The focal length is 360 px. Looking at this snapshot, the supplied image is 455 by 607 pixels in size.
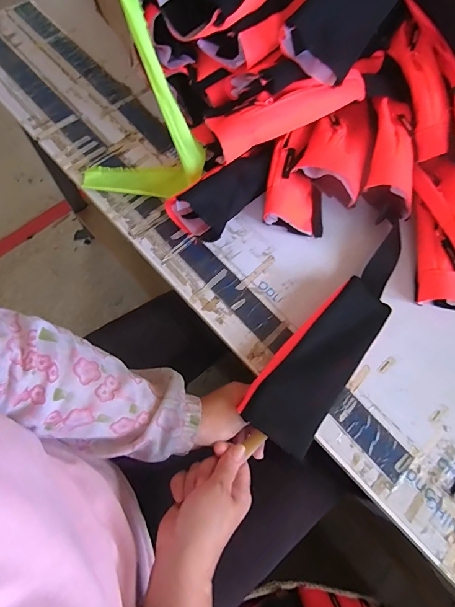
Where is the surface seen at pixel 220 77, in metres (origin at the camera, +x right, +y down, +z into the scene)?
(-0.009, -0.318, 0.475)

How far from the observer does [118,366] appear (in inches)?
15.53

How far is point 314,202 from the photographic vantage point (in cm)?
52.7

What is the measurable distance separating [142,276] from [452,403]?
990 mm

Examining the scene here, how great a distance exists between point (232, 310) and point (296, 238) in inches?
5.75

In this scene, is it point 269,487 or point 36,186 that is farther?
point 36,186

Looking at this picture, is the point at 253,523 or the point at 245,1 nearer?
the point at 245,1

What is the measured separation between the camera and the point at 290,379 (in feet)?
1.385

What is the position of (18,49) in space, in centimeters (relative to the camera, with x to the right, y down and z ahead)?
(-37.7, -46.0, 61.6)

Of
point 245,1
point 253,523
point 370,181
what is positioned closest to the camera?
point 245,1

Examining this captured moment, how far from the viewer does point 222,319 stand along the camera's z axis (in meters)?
0.488

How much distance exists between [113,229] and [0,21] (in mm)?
648

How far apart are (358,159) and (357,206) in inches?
3.03

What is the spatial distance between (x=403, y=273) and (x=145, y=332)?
14.76 inches

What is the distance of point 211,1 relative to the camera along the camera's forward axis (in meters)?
0.366

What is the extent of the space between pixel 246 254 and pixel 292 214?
0.087 meters

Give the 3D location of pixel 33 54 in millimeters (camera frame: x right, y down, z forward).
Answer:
(-348, -449, 613)

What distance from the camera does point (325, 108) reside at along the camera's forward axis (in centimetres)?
45.7

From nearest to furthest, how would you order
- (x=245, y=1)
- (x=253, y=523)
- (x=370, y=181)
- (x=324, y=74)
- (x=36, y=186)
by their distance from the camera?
1. (x=245, y=1)
2. (x=324, y=74)
3. (x=370, y=181)
4. (x=253, y=523)
5. (x=36, y=186)

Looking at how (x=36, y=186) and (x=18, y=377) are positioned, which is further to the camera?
(x=36, y=186)

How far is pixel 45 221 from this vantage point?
134.8 centimetres

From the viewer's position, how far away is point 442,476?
44.1 centimetres

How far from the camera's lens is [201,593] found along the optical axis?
33.1 cm
